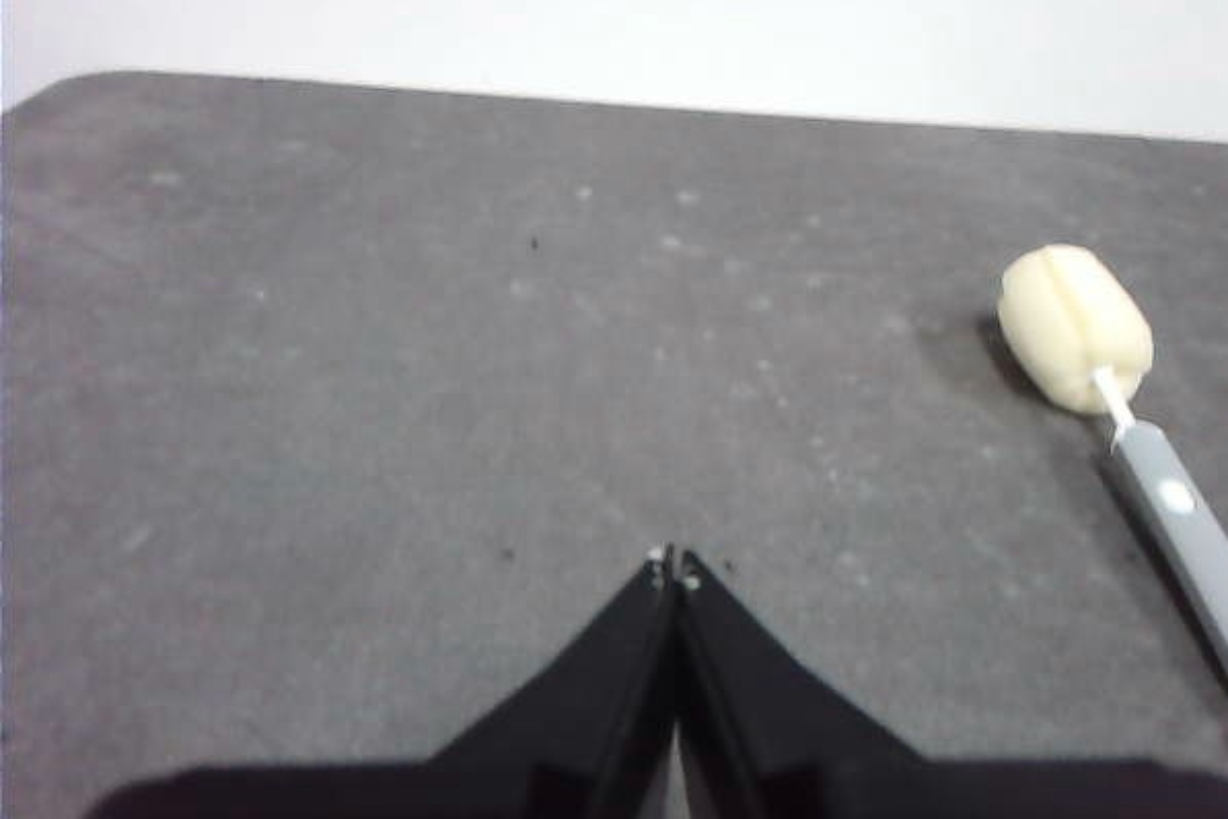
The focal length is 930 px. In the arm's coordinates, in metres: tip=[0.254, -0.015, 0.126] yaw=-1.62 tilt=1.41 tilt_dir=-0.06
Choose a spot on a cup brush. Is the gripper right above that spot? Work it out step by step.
Cup brush: at (1154, 453)
Where the gripper would land: below the picture
Offset right in the picture ≈ 0.187 m
Offset up in the picture ≈ 0.190 m
Picture right, in the arm's axes = (cos(yaw), sin(yaw)) = (cos(-1.62), sin(-1.62)) = (-0.049, -0.999)
Picture up, in the arm's axes = (-sin(yaw), cos(yaw)) = (0.999, -0.049)
Move = offset right * picture right + offset up * picture up = 0.187 * (-0.049, -0.999) + 0.190 * (0.999, -0.049) = (0.181, -0.196) m
Goal = tip + move = (0.254, -0.015) + (0.181, -0.196) = (0.435, -0.211) m
Length of the move = sqrt(0.181^2 + (-0.196)^2) = 0.267 m
Lined up (within 0.02 m)? 0.267 >= 0.02, so no
